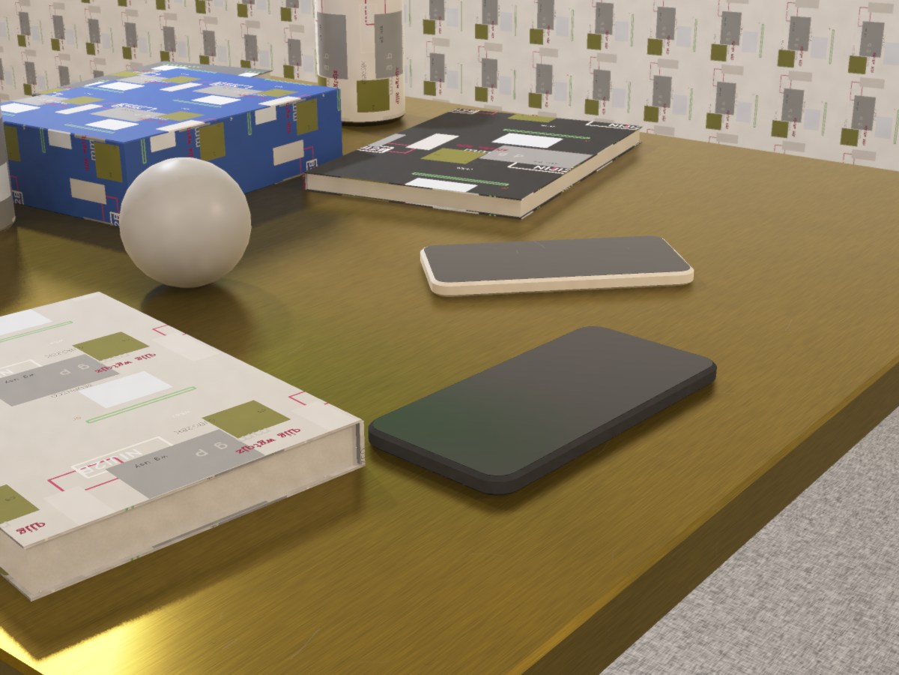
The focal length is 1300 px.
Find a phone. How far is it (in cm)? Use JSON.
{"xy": [553, 266], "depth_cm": 71.6}
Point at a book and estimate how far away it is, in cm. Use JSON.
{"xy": [141, 440], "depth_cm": 48.6}
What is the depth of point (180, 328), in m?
0.65
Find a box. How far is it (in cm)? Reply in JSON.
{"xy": [159, 122], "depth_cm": 84.4}
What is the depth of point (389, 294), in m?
0.70
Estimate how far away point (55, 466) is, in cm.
46.7
